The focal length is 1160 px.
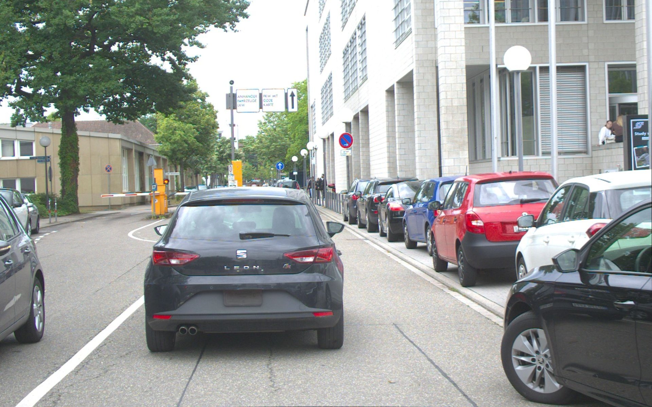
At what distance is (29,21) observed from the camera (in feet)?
185

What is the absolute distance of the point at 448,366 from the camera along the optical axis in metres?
9.25

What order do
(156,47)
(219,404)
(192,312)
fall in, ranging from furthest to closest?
1. (156,47)
2. (192,312)
3. (219,404)

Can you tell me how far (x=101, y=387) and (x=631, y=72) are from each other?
38820 millimetres

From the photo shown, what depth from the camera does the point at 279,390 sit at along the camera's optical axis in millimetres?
8230

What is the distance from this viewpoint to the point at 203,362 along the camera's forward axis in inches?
373

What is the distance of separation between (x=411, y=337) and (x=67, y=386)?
3.75 meters

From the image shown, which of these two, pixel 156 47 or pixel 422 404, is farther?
pixel 156 47

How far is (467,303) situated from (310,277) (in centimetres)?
492

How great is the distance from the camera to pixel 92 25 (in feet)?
210

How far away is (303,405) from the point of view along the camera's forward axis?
7671 millimetres

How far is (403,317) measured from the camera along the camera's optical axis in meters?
12.5

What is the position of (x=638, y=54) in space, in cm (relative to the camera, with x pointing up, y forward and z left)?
(456, 3685, -996)

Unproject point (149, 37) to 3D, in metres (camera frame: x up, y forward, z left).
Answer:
(9.24, 66.61, 9.98)

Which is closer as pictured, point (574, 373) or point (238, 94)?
point (574, 373)

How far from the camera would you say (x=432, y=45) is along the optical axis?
36603 millimetres

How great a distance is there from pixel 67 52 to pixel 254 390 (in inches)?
1974

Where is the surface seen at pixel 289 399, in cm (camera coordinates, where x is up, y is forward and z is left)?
(-136, 791, 23)

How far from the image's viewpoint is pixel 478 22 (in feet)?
121

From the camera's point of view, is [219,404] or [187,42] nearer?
[219,404]

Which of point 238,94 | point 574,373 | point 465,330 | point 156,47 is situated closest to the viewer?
point 574,373

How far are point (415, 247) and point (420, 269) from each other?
16.5 feet

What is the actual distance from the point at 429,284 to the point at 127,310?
4.89 metres
